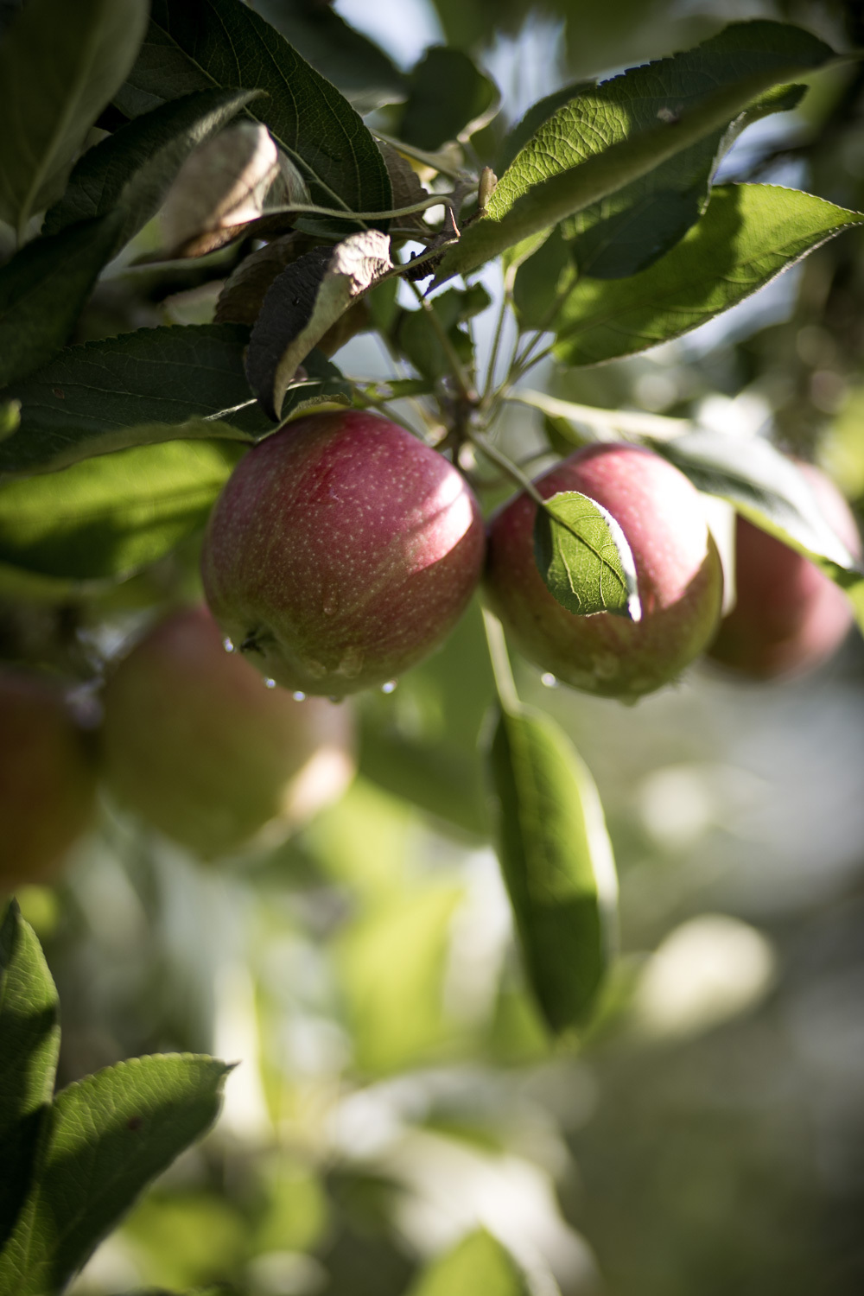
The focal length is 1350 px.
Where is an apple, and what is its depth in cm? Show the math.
Location: (342, 554)
Edges: (249, 657), (433, 450)
Size in pixels = √((433 - 249)² + (657 - 450)²) = 277 px
Physical size ≈ 6.5 cm
Depth = focal length × physical size / size in pixels = 1350 × 6.5 / 277 = 31.7 cm
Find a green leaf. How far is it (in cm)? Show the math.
Location: (632, 155)
Edges: (438, 271), (807, 34)
Size in pixels = √((807 - 438)² + (271 - 34)²) = 439 px
Physical size ≈ 9.0 cm
Depth = focal length × physical size / size in pixels = 1350 × 9.0 / 439 = 27.7 cm
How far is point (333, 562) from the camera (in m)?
0.308
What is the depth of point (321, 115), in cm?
28.9
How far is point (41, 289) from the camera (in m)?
0.264
